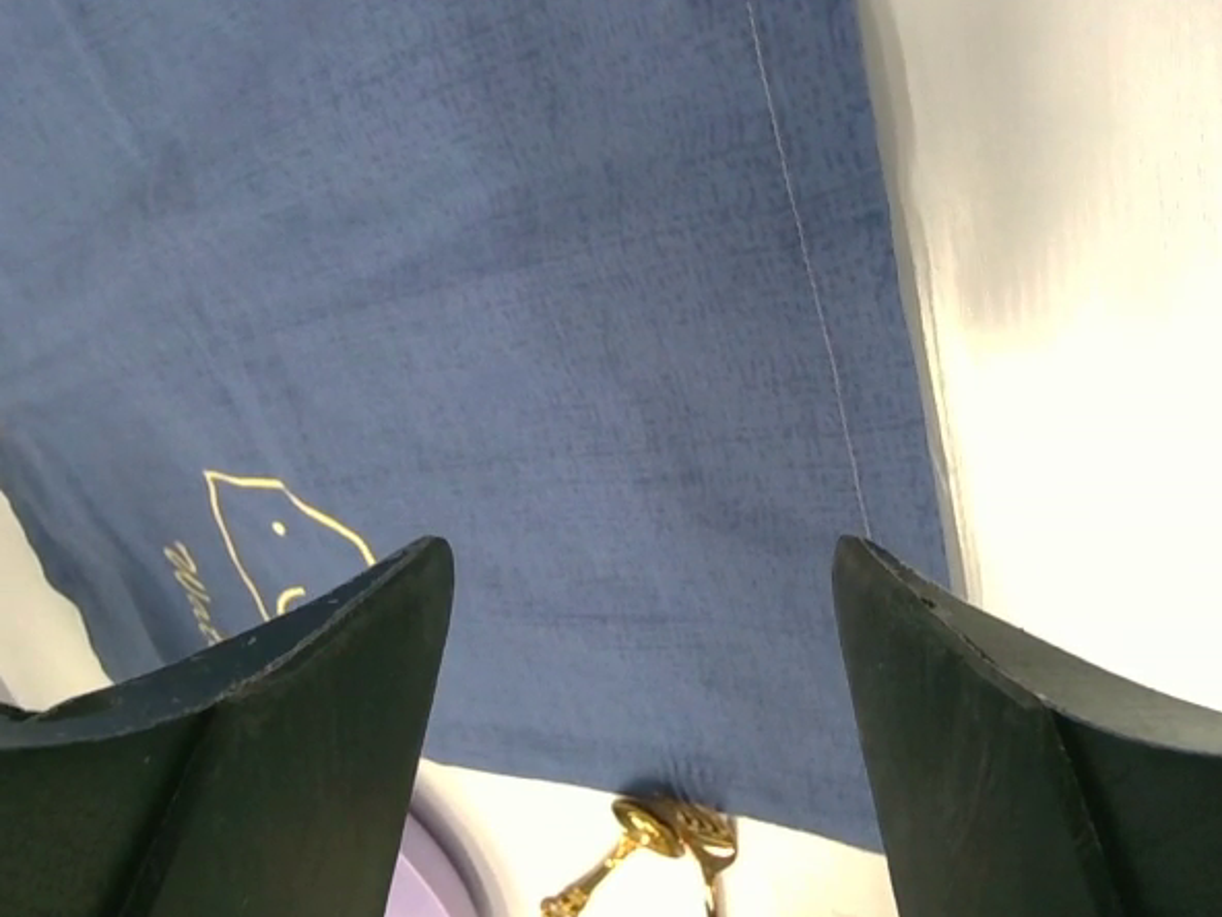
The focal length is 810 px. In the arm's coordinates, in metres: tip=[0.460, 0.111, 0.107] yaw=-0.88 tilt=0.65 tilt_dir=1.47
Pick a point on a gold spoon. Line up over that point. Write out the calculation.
Gold spoon: pixel (649, 829)
Where the gripper would land: (790, 400)
Error right in the image ≈ -0.043 m
Error up in the image ≈ -0.195 m
Image right, in the arm's axes = (cos(yaw), sin(yaw)) = (cos(-0.88), sin(-0.88)) = (0.637, -0.771)
Image up, in the arm's axes = (-sin(yaw), cos(yaw)) = (0.771, 0.637)
Move = error right × image right + error up × image up = -0.043 × (0.637, -0.771) + (-0.195) × (0.771, 0.637) = (-0.178, -0.091) m
New position = tip + move = (0.460, 0.111) + (-0.178, -0.091) = (0.282, 0.020) m
Distance to move = √((-0.178)² + (-0.091)²) = 0.200 m
Lined up to begin with (within 0.02 m)? 0.200 ≥ 0.02, so no
